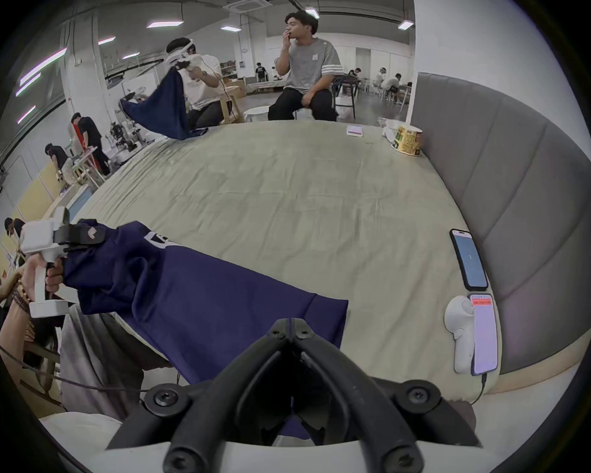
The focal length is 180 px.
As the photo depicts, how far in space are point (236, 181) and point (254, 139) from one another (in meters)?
0.351

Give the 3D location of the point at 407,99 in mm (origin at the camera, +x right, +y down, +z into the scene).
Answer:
(3491, -4273, 3910)

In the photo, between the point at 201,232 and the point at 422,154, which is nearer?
the point at 201,232

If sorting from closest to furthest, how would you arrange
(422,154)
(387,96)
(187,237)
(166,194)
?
(187,237), (166,194), (422,154), (387,96)

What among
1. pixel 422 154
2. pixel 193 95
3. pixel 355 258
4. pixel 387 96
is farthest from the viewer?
pixel 387 96

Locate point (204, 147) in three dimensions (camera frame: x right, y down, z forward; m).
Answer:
(-0.431, -0.429, 0.737)

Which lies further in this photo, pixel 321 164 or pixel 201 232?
pixel 321 164

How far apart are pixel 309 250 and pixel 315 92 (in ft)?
4.407

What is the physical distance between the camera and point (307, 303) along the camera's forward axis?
9.01 inches

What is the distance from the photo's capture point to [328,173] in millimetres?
502

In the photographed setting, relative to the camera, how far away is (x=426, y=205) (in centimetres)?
40.9

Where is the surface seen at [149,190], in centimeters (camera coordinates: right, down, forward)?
(-56.2, -18.0, 54.2)

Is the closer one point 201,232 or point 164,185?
point 201,232

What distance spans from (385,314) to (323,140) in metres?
0.665

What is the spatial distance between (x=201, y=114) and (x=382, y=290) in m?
1.591

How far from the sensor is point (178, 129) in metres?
0.843

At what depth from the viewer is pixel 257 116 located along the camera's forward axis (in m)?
1.269

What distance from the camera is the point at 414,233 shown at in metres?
0.349

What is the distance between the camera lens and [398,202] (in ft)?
1.365

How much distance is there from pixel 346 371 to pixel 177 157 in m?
0.987

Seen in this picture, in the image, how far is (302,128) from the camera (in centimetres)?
79.7

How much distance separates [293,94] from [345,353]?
1.548 m

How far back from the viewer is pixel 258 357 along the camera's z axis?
6.8 cm
